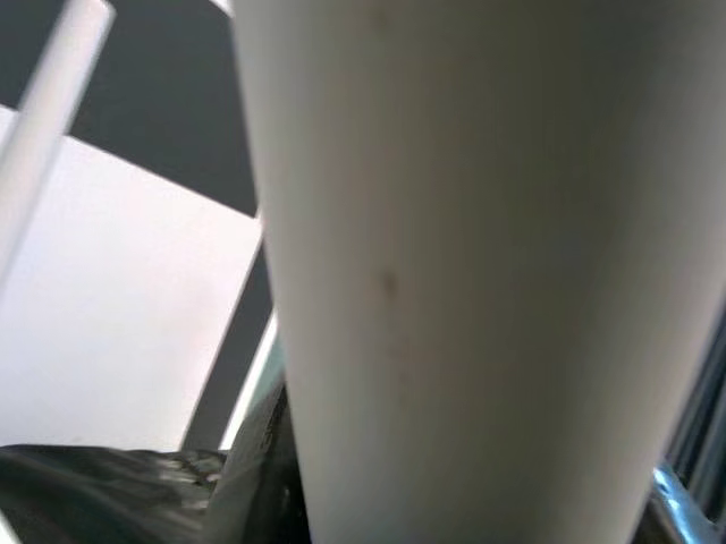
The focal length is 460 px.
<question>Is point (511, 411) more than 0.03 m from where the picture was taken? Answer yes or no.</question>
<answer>Yes</answer>
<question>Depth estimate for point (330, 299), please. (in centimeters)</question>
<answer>About 5.3 cm</answer>
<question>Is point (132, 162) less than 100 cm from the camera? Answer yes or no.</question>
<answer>Yes</answer>
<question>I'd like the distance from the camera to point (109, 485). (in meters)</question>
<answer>About 0.456 m</answer>
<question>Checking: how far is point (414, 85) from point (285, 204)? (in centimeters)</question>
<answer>About 2.1 cm</answer>
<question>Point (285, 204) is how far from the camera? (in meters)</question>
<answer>About 0.055 m</answer>
